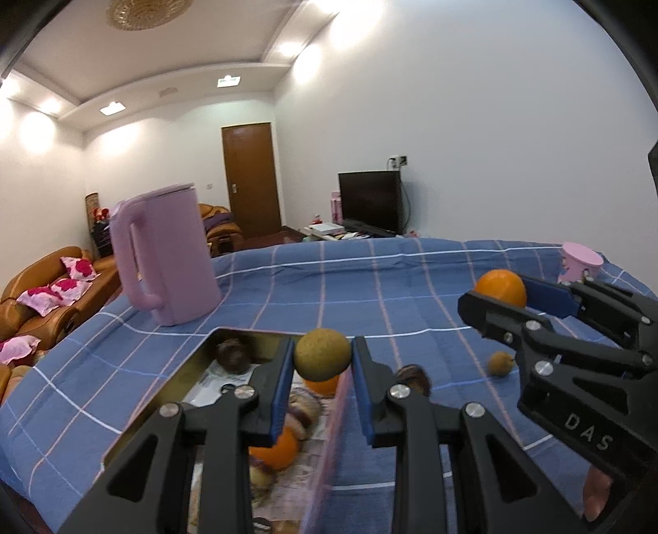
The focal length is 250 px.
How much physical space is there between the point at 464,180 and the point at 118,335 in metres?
1.564

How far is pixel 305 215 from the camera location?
11.593 feet

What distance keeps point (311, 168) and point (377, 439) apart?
3.250 m

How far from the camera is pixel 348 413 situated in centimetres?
19.5

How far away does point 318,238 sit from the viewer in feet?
7.544

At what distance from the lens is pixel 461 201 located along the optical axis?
123.4 centimetres

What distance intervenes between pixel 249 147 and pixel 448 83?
3.628 meters

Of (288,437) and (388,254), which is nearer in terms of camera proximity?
(288,437)

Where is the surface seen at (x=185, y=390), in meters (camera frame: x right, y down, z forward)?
(-0.132, 0.107, 0.202)

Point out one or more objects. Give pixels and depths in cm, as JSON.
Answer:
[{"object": "tall pink kettle", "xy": [164, 254], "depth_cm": 32.0}, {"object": "small brown-green round fruit", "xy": [323, 355], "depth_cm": 10.5}, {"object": "pink-rimmed metal tray", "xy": [193, 363], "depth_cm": 21.6}]

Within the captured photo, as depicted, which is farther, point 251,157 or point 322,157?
point 251,157

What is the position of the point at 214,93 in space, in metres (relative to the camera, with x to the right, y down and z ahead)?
(-1.828, -3.207, 3.114)

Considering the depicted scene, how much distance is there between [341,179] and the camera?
6.786ft

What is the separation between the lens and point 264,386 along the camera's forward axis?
0.085 metres

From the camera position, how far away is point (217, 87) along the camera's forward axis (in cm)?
290.9

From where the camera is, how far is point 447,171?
4.127 ft

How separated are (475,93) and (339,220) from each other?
1.700 m

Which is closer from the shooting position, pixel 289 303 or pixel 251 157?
pixel 289 303
